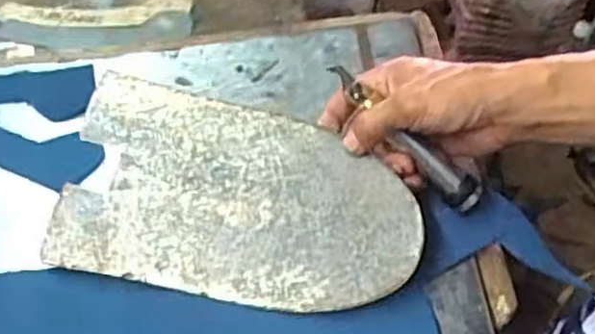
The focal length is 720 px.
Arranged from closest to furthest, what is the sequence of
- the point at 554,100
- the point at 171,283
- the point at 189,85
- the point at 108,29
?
the point at 554,100 < the point at 171,283 < the point at 189,85 < the point at 108,29

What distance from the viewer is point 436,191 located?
1.738 ft

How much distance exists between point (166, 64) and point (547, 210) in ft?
4.120

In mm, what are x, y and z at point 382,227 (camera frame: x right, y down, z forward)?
(59, 42, 507)

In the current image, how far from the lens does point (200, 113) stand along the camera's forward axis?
21.36 inches

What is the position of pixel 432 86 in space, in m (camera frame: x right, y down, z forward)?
(0.088, -0.053, 0.474)

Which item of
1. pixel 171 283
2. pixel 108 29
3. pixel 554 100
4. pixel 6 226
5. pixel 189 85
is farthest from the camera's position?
pixel 108 29

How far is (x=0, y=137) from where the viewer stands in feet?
2.033

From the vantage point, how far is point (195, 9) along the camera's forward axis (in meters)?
0.750

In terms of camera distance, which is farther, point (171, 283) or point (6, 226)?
point (6, 226)

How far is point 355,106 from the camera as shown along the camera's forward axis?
526 millimetres

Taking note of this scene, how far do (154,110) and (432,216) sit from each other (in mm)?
222

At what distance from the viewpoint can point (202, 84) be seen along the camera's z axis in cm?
64.8

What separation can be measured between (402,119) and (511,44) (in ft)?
4.812

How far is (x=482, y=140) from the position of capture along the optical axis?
49.1cm

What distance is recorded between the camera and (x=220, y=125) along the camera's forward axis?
53.7 centimetres

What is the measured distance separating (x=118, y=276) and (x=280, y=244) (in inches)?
4.64

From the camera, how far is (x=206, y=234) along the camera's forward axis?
0.516 meters

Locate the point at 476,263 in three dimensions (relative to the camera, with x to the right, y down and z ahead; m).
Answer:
(0.127, 0.068, 0.522)

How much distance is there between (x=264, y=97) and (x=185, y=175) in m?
0.136

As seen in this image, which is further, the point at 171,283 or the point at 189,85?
the point at 189,85

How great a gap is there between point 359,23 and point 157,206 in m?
0.275

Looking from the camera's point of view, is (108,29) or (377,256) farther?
(108,29)
